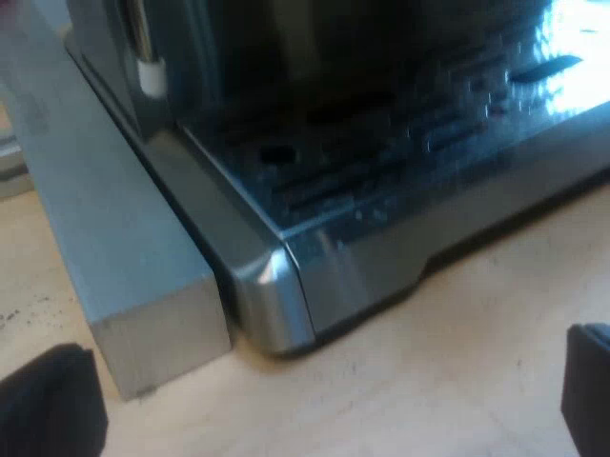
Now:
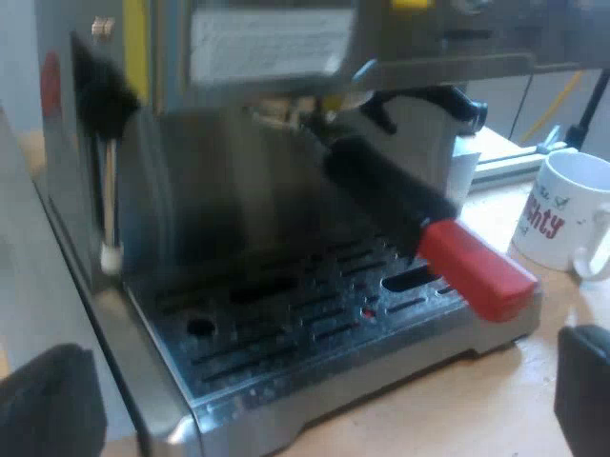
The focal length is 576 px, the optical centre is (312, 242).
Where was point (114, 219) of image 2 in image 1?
[145, 20]
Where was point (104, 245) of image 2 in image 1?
[140, 62]
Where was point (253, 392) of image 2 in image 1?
[359, 216]
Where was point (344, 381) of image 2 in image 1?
[478, 196]
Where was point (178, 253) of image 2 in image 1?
[238, 76]
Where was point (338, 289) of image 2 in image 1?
[450, 94]
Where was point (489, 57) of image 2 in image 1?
out of view
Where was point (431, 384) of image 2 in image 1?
[590, 204]
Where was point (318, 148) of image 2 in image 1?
out of view
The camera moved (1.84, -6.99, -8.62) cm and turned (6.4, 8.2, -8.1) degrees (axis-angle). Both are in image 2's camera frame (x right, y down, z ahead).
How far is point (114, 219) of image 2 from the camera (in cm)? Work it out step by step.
Match in image 1: (145, 20)
Lens distortion: small
Corrected for the turn = (145, 20) rotated by (-6.4, -8.2, 8.1) degrees = (90, 55)
Disparity in y = 55 − 219 = -164 px
Pixels from centre = 55 − 242 = -187 px
Depth = (focal length × move down − pixels from centre × move ahead) ÷ disparity = (576 × (-6.99) − (-187) × (-8.62)) ÷ (-164) = (-4026.24 − 1611.94) ÷ (-164) = -5638.18 ÷ (-164) = 34.4 cm
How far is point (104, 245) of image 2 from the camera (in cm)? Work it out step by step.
Match in image 1: (140, 62)
Lens distortion: small
Corrected for the turn = (140, 62) rotated by (-6.4, -8.2, 8.1) degrees = (77, 95)
Disparity in y = 95 − 245 = -150 px
Pixels from centre = 95 − 242 = -147 px
Depth = (focal length × move down − pixels from centre × move ahead) ÷ disparity = (576 × (-6.99) − (-147) × (-8.62)) ÷ (-150) = (-4026.24 − 1267.14) ÷ (-150) = -5293.38 ÷ (-150) = 35.3 cm
